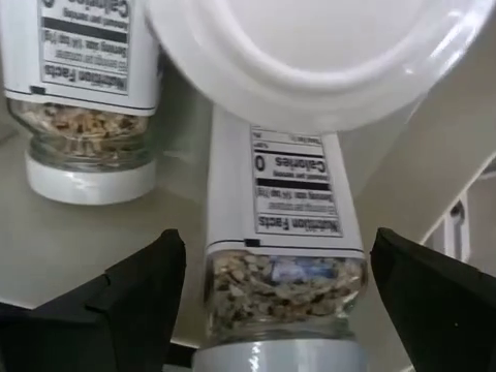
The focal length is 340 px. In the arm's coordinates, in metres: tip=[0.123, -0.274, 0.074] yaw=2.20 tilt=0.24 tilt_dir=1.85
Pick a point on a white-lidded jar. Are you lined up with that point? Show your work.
White-lidded jar: at (286, 227)
Where the gripper would land: (277, 247)
Gap right in the picture ≈ -0.004 m
Gap up in the picture ≈ 0.019 m
Picture right, in the arm's axes = (cos(yaw), sin(yaw)) = (cos(2.20), sin(2.20)) = (-0.589, 0.808)
Picture up, in the arm's axes = (-sin(yaw), cos(yaw)) = (-0.808, -0.589)
Move = gap right × picture right + gap up × picture up = -0.004 × (-0.589, 0.808) + 0.019 × (-0.808, -0.589) = (-0.013, -0.014) m
New position = tip + move = (0.123, -0.274) + (-0.013, -0.014) = (0.110, -0.288) m
Distance to move = √((-0.013)² + (-0.014)²) = 0.019 m
Lined up (within 0.02 m)? 0.019 < 0.02, so yes
